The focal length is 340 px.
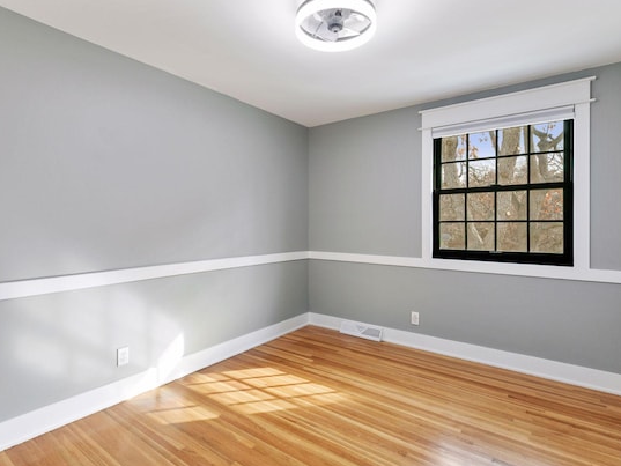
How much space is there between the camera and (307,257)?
4330 millimetres

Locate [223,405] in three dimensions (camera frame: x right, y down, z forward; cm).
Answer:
(-62, 124, 242)

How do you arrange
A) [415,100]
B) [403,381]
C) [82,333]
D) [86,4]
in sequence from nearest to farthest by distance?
1. [86,4]
2. [82,333]
3. [403,381]
4. [415,100]

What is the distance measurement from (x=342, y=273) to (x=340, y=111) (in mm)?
1843

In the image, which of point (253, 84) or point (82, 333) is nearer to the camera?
point (82, 333)

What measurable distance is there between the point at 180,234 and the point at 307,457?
192cm

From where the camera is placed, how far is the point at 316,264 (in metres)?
4.30

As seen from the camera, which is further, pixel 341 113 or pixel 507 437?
pixel 341 113

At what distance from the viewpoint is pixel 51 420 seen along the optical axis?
2.08 metres

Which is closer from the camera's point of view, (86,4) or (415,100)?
(86,4)

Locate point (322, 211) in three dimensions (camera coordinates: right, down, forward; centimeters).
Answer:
(14, -27, 422)

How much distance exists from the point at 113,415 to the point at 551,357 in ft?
11.1

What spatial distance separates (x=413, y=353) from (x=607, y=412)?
4.75 ft

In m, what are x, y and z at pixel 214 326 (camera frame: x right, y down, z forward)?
(-0.90, 0.88, 3.16)

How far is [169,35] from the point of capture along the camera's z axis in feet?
7.23

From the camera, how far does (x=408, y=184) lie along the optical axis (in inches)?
141

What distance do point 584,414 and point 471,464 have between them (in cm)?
110

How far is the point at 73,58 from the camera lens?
7.23 ft

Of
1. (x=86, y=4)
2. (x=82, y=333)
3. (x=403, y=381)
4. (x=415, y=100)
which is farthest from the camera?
(x=415, y=100)

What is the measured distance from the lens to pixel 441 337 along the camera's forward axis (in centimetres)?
340

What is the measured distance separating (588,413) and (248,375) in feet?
8.15

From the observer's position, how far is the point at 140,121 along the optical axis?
2.56m

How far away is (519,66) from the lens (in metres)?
2.67
